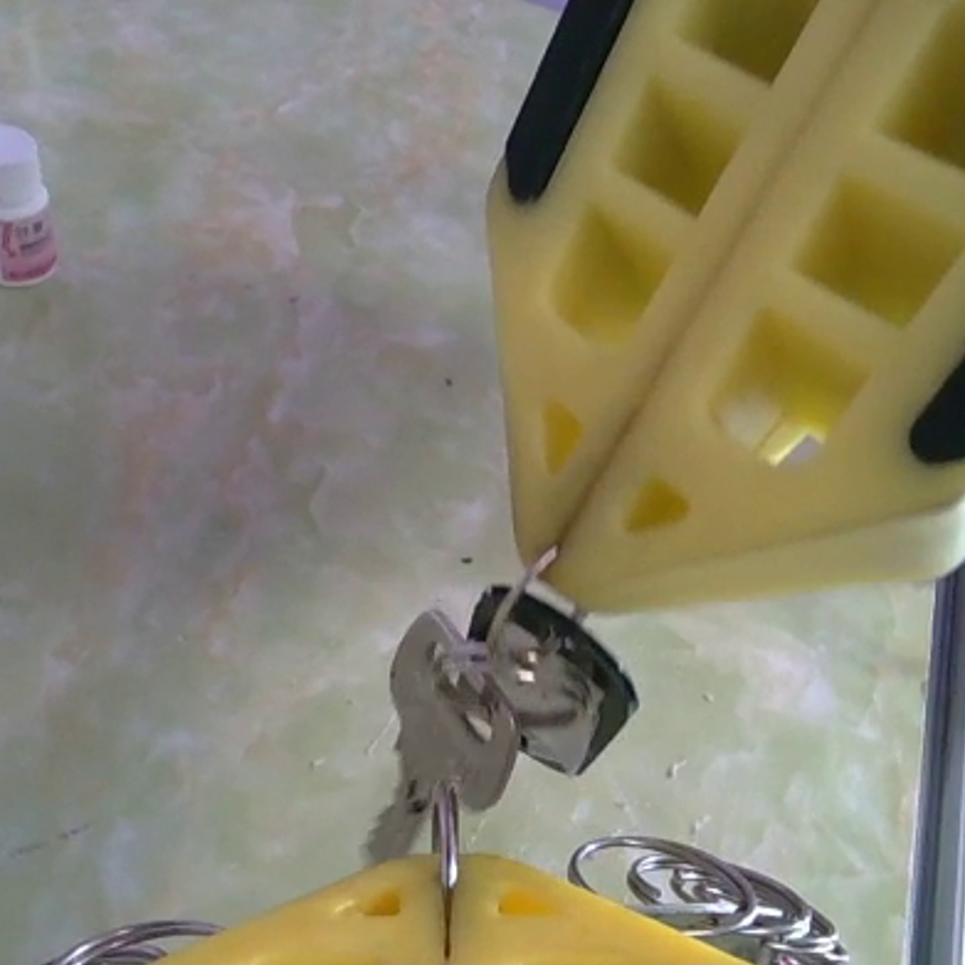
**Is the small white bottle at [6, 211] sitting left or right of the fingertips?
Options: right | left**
left

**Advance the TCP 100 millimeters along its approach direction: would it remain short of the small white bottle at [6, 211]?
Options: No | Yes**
Yes

